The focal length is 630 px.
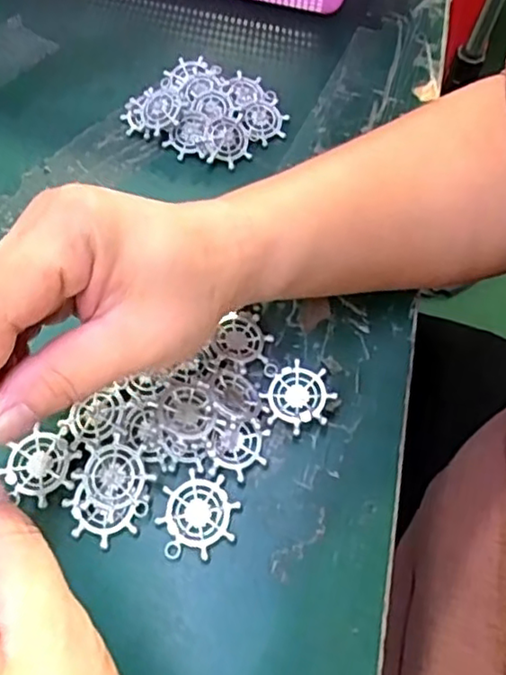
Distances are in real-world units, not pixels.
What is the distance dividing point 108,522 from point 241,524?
0.174ft

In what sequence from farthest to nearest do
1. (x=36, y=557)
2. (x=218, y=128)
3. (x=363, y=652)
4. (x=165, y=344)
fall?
(x=218, y=128) → (x=363, y=652) → (x=165, y=344) → (x=36, y=557)

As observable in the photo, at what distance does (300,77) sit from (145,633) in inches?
11.80

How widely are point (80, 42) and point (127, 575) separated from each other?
30.6 centimetres

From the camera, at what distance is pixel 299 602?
256 millimetres

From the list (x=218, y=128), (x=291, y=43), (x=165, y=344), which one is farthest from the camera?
(x=291, y=43)

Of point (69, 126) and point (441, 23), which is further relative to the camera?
point (441, 23)

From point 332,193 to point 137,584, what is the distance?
0.563ft

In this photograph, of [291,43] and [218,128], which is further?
[291,43]

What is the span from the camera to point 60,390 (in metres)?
0.199

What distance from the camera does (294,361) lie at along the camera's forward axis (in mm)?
295

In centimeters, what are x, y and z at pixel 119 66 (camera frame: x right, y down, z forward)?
(-8.2, -16.5, 36.8)

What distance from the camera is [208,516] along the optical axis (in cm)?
26.4

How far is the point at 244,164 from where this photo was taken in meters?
0.342

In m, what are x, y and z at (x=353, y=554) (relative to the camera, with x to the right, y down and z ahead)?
(0.040, 0.085, 0.264)

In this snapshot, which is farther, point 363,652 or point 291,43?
point 291,43

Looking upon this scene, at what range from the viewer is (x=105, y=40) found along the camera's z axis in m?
0.376

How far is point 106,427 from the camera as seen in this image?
27.2 cm

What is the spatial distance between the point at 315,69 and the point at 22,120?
0.582ft

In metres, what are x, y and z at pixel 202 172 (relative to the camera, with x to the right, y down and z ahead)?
(-0.028, -0.090, 0.337)

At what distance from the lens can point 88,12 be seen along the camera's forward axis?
38.7 centimetres

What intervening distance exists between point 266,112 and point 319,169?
107 millimetres

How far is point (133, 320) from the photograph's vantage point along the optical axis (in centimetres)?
20.2
